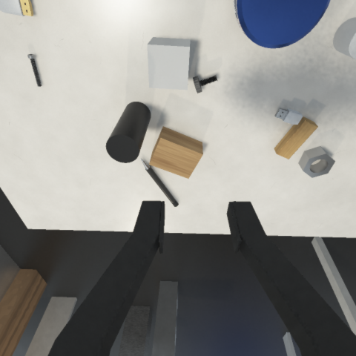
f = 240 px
The estimated depth of the block at pixel <176, 153> from the camera is 323 mm.
Of the pair pixel <159, 169> and the bolt at pixel <202, 82>, the one farther out is pixel <159, 169>.
Relative to the camera, the cylinder at pixel <129, 133> sits at a depth of 251 mm.
